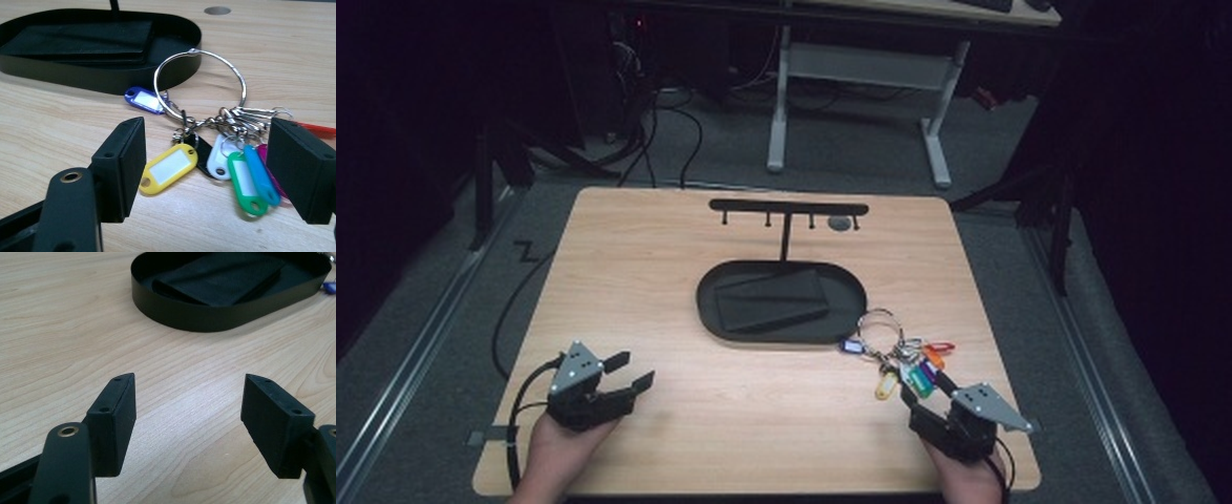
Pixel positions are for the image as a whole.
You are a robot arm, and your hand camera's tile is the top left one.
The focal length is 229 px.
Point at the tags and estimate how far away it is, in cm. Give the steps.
Pixel: (171, 167)
Opposite edges: (157, 155), (175, 181)
Size in pixels = √((175 - 157)² + (181 - 155)²) = 32 px
True size ≈ 2.3 cm
Distance = focal length · true size / size in pixels = 229 · 2.3 / 32 = 16.5 cm
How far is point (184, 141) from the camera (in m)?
0.18
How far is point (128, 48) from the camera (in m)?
0.27
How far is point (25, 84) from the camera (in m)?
0.27
